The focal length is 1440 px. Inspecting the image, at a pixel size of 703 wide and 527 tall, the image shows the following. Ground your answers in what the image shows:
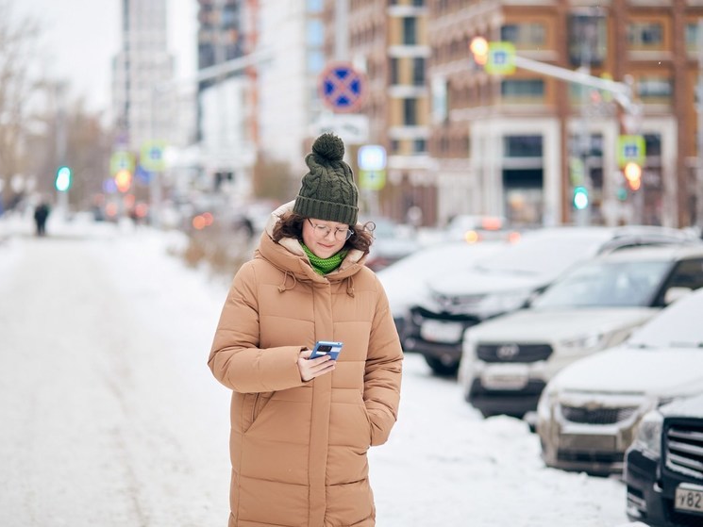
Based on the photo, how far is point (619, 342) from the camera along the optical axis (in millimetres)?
12720

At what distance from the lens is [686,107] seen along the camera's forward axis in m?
76.2

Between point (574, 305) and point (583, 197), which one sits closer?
point (574, 305)

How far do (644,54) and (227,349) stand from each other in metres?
73.7

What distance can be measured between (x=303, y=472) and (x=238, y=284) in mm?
660

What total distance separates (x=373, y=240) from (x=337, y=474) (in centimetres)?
83

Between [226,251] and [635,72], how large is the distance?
161 ft

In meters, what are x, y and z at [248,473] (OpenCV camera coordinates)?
(-0.34, 0.70, 4.82)

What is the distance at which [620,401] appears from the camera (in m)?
9.50

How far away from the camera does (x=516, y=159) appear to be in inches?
2963

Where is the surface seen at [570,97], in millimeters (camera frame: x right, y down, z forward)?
(11476, -8706, 75504)

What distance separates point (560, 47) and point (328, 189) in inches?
2848

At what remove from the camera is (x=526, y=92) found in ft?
247

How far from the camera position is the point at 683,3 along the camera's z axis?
72.4 meters

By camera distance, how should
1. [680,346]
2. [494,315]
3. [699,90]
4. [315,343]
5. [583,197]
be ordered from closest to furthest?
[315,343] < [680,346] < [494,315] < [583,197] < [699,90]

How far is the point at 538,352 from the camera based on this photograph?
41.6 ft

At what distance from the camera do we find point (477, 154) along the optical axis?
7925cm

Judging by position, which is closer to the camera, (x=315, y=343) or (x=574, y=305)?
(x=315, y=343)

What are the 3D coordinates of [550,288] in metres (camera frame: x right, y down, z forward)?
(2.02, 0.25, 14.59)

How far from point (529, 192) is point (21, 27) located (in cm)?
3479

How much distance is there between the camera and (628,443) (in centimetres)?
950

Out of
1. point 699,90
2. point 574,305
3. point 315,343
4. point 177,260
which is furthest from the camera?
point 699,90

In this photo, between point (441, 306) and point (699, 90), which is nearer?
point (441, 306)
